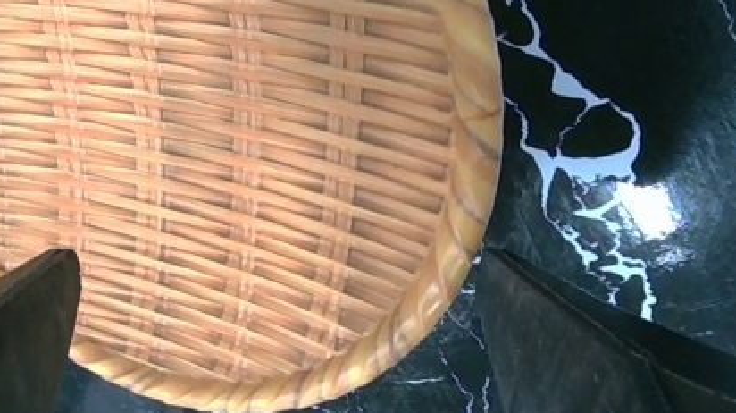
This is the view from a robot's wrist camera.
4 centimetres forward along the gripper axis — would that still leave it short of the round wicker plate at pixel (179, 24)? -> yes
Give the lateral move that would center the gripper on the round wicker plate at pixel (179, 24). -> 2.5 centimetres left
